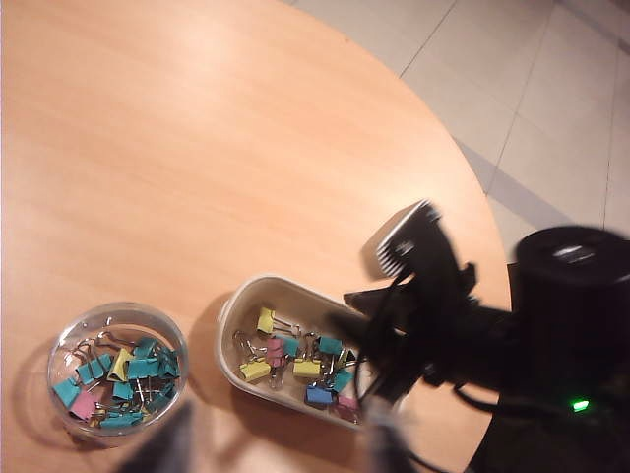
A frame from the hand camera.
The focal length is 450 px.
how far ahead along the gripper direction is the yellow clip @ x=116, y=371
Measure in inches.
7.8 inches
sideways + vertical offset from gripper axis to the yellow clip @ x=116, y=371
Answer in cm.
left: 15.9 centimetres, down: 19.1 centimetres
